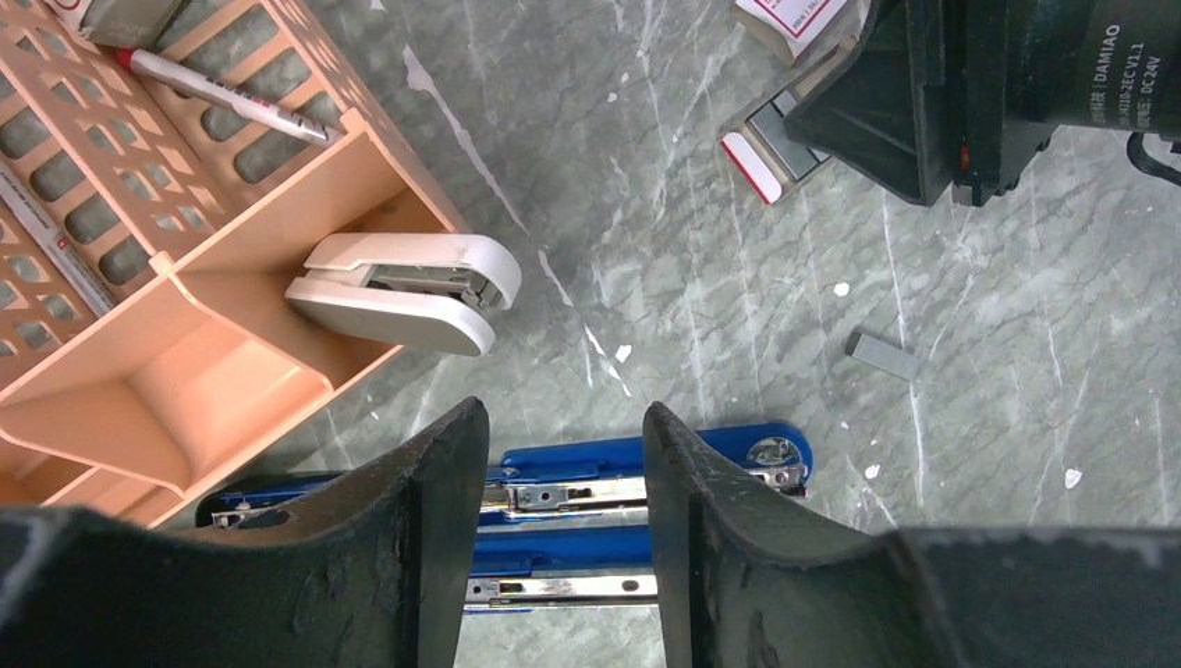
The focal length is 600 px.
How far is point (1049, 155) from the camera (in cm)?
29.3
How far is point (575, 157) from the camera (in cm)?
28.6
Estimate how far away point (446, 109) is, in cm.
28.2
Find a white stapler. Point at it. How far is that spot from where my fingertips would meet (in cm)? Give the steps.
Where the fingertips would meet: at (564, 408), depth ≈ 14.9 cm
White stapler: at (396, 288), depth ≈ 23.0 cm
Ahead = object depth − fingertip depth = 23.0 − 14.9 = 8.1 cm
Right of the fingertips ≈ -6.8 cm
Down from the fingertips ≈ -3.6 cm
Straight-line distance = √(ahead² + right² + down²) = √(8.1² + (-6.8)² + (-3.6)²) = 11.2 cm
